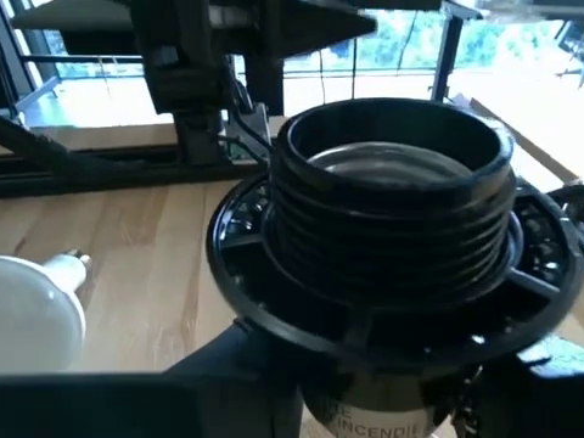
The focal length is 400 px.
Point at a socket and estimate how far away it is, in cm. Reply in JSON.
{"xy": [389, 200], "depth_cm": 6.1}
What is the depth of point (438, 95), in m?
2.235
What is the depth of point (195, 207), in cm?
43.0
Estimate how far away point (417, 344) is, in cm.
6.3
